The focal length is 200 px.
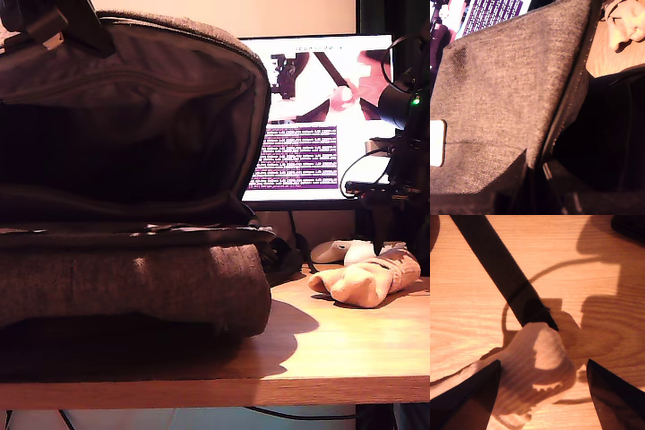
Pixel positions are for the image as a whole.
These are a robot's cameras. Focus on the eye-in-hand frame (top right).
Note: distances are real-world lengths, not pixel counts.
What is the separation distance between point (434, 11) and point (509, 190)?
1.701ft

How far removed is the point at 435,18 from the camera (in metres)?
0.471

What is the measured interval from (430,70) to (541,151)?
472mm

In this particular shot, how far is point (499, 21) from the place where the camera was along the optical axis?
1.745 ft

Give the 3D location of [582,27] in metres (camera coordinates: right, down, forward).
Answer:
(0.022, -0.039, 0.100)

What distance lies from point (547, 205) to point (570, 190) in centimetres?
2.6

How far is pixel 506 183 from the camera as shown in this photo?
8.6 centimetres

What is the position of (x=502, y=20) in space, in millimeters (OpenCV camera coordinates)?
(-93, -229, 534)

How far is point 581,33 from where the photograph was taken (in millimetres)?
100

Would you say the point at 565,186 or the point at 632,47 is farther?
the point at 632,47

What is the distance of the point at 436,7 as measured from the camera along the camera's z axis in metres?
0.468

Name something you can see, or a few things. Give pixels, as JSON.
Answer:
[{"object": "backpack", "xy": [503, 103]}]

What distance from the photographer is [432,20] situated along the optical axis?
1.538ft

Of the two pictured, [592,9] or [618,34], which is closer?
[592,9]

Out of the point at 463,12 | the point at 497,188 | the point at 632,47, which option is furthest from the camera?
the point at 463,12

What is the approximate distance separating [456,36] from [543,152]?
48.3cm

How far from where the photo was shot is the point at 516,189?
8.2 cm

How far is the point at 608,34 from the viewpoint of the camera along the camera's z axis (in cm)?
45.0
